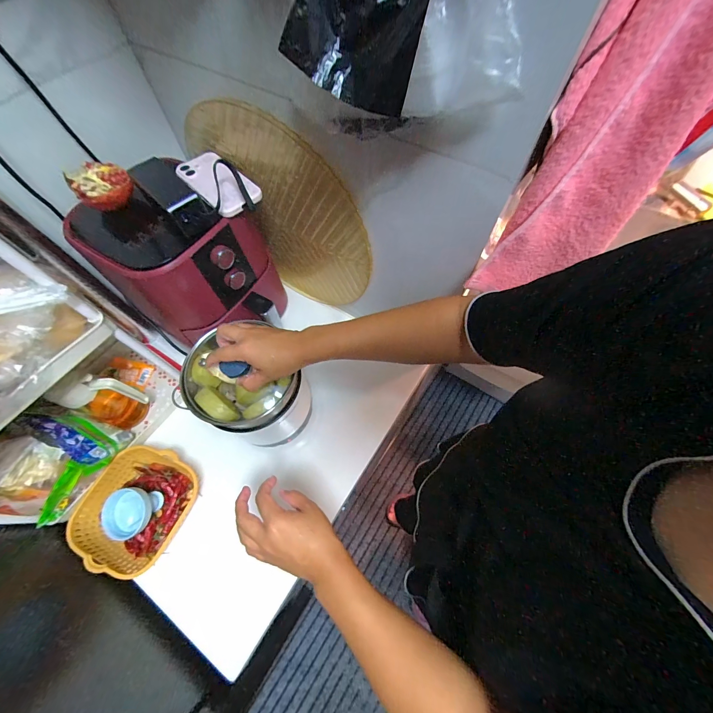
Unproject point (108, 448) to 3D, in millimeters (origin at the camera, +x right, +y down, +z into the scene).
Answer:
(-441, 163, 550)

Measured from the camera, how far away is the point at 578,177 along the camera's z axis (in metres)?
0.312

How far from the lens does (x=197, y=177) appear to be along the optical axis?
1.667 ft

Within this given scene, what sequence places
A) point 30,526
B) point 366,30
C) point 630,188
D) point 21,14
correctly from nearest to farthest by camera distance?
point 366,30 → point 630,188 → point 21,14 → point 30,526

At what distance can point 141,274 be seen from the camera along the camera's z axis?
445mm

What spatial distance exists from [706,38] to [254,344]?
472 millimetres

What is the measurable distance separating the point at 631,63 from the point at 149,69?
64.9 centimetres

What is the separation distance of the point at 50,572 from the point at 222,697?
0.335 metres

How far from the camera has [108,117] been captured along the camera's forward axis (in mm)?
500

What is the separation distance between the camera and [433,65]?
0.800 ft

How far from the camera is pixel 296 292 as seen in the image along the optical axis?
785 millimetres

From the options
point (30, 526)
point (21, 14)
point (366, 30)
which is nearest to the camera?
point (366, 30)

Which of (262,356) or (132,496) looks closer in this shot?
(262,356)

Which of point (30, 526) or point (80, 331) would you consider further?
point (30, 526)

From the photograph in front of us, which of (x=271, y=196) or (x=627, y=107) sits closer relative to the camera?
(x=627, y=107)

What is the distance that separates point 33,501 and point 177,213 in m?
0.541

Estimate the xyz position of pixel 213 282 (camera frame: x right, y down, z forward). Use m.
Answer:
(-0.257, -0.133, 0.555)

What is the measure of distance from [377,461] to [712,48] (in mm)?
603

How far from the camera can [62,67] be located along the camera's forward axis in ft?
1.437

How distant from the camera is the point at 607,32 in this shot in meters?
0.231

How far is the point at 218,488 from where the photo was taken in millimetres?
583

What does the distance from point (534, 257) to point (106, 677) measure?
79.6 centimetres

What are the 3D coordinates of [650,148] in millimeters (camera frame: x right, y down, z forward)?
(253, -180, 266)
